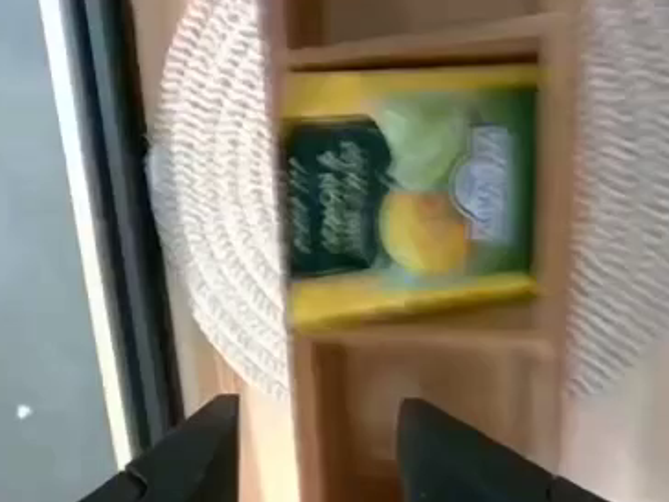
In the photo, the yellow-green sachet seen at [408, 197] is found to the right of the gripper.
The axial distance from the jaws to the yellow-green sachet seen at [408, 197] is 6 centimetres.
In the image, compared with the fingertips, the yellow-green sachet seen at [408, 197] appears higher.
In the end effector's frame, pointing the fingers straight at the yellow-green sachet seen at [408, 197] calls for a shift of 2 centimetres to the right and 3 centimetres up.
